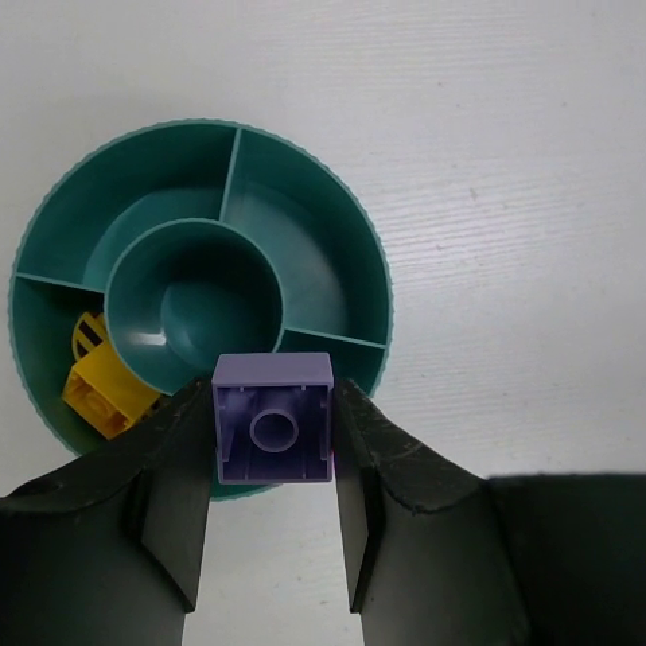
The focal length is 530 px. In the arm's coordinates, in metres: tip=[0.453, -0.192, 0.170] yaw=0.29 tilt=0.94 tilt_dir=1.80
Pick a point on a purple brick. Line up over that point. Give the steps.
Purple brick: at (272, 397)
Spot straight below the gripper: (272, 387)
Error right in the image ≈ 0.000 m
Error up in the image ≈ -0.002 m
Image right, in the arm's axes = (cos(yaw), sin(yaw)) = (cos(0.29), sin(0.29)) = (0.958, 0.286)
Image up, in the arm's axes = (-sin(yaw), cos(yaw)) = (-0.286, 0.958)
Move = error right · image right + error up · image up = 0.000 · (0.958, 0.286) + (-0.002) · (-0.286, 0.958) = (0.001, -0.002) m
New position = tip + move = (0.453, -0.192) + (0.001, -0.002) = (0.454, -0.194) m
Length of the move = √(0.001² + (-0.002)²) = 0.002 m
Already lined up (within 0.02 m)? 0.002 < 0.02, so yes
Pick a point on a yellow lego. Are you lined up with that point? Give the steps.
Yellow lego: at (102, 389)
Spot straight below the gripper: (272, 387)
Error right in the image ≈ -0.064 m
Error up in the image ≈ -0.004 m
Image right, in the arm's axes = (cos(yaw), sin(yaw)) = (cos(0.29), sin(0.29)) = (0.958, 0.286)
Image up, in the arm's axes = (-sin(yaw), cos(yaw)) = (-0.286, 0.958)
Move = error right · image right + error up · image up = -0.064 · (0.958, 0.286) + (-0.004) · (-0.286, 0.958) = (-0.060, -0.022) m
New position = tip + move = (0.453, -0.192) + (-0.060, -0.022) = (0.393, -0.214) m
Length of the move = √((-0.060)² + (-0.022)²) = 0.064 m
Lined up (within 0.02 m)? 0.064 ≥ 0.02, so no
